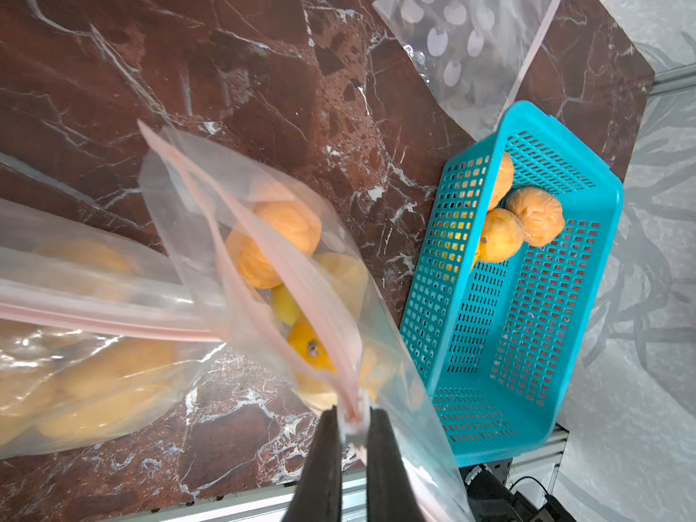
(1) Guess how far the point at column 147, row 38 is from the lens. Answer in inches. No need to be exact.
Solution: Approximately 9in.
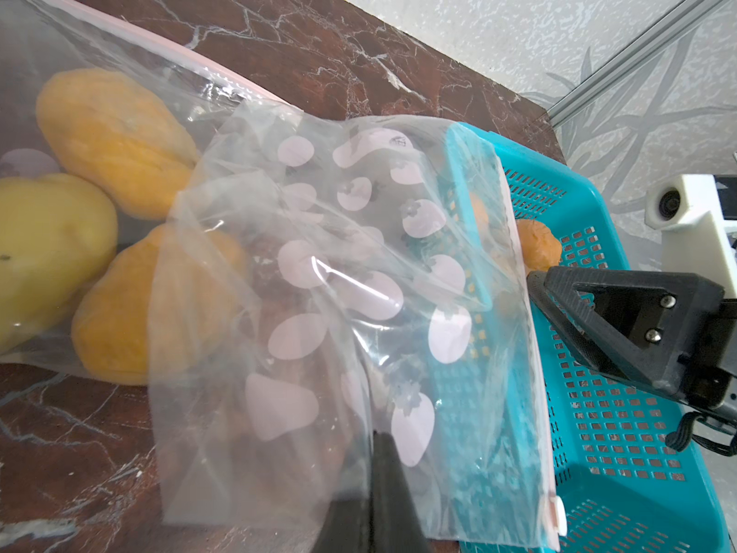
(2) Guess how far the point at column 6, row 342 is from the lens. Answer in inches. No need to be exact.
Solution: Approximately 5in.
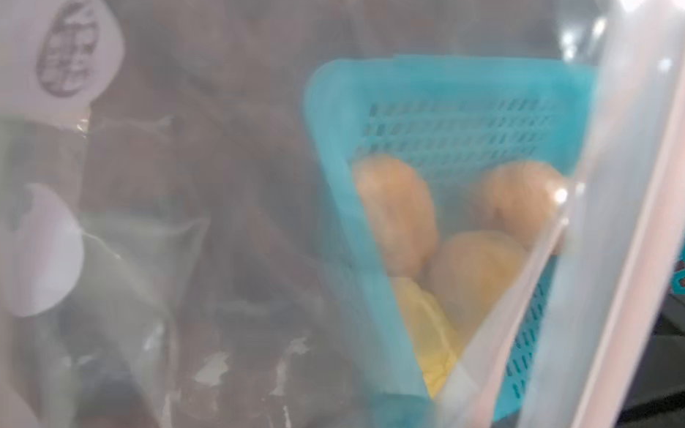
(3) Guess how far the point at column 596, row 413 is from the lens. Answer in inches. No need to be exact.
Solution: Approximately 3in.
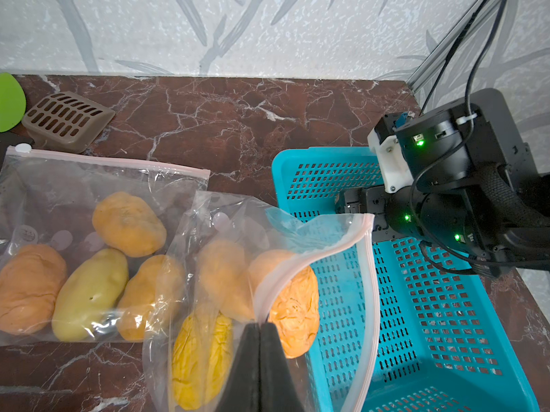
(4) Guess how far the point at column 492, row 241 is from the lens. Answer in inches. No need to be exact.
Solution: Approximately 8in.
